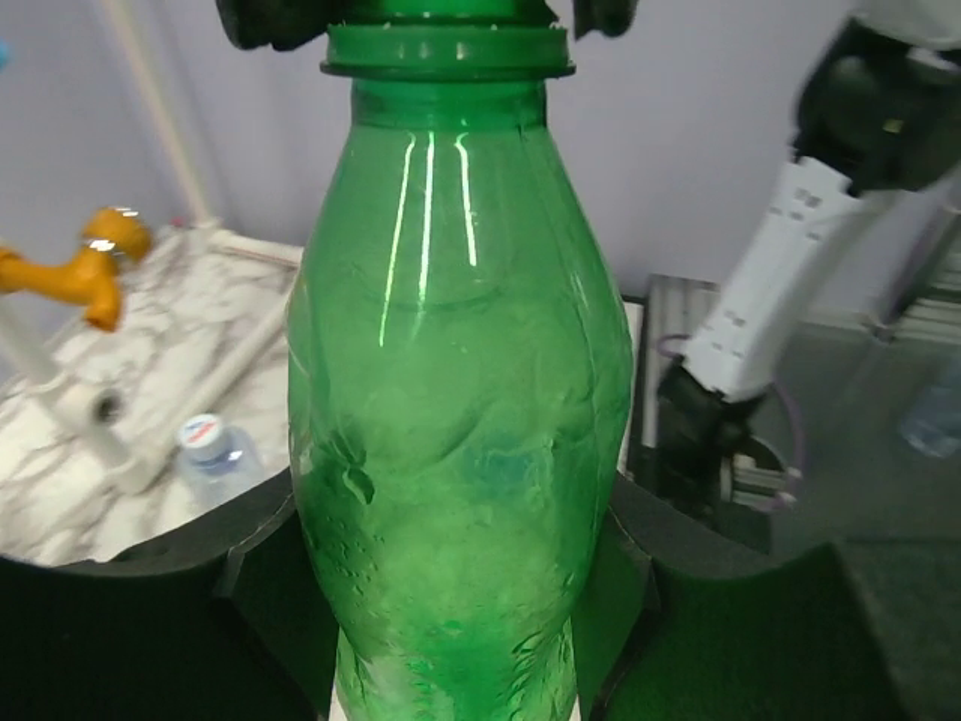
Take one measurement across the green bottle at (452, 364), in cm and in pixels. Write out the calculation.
Actual span ≈ 4.9 cm
Opposite edges: (290, 364), (631, 364)
Span in pixels = 631 − 290 = 341 px
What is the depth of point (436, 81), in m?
0.065
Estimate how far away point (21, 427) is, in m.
0.644
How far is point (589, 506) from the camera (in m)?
0.088
